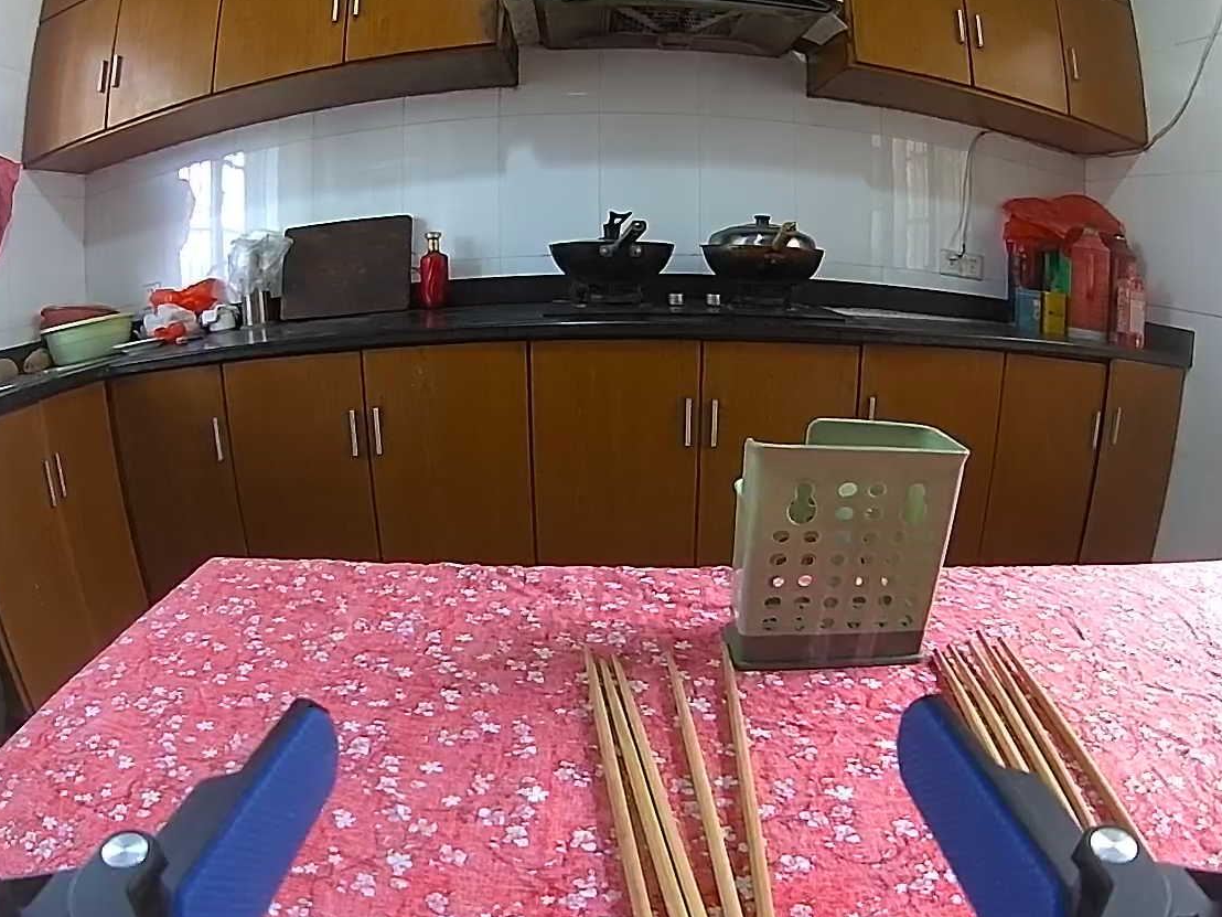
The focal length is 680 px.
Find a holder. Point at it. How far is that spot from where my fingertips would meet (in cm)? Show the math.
Where the fingertips would meet: pixel (619, 695), depth ≈ 13.1 cm
Holder: pixel (845, 550), depth ≈ 37.7 cm
Forward = object depth - fingertip depth = 37.7 - 13.1 = 24.6 cm
Right of the fingertips ≈ 13.0 cm
Down from the fingertips ≈ -1.7 cm
Straight-line distance = sqrt(forward^2 + right^2 + down^2) = sqrt(24.6^2 + 13.0^2 + (-1.7)^2) = 27.9 cm
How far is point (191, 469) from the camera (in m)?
1.47
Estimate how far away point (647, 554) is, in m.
1.61
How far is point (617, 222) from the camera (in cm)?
153.2
